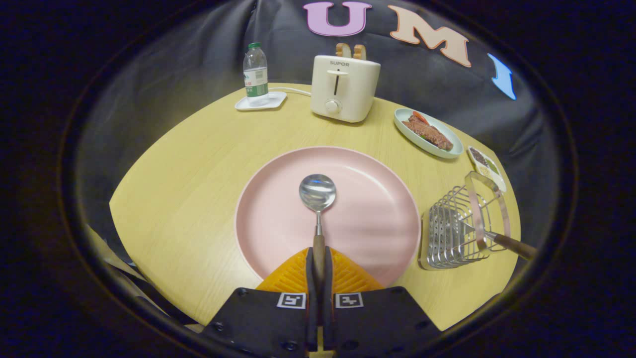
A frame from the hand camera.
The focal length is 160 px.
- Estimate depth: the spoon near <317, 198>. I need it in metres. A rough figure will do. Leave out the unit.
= 0.19
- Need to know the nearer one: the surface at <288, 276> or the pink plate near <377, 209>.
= surface at <288, 276>
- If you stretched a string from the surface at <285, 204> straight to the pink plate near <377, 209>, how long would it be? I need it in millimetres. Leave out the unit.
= 115
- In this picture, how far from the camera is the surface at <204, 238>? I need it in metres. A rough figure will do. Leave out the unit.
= 0.16
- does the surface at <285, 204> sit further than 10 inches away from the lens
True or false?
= false
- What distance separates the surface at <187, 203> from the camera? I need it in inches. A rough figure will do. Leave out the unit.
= 7
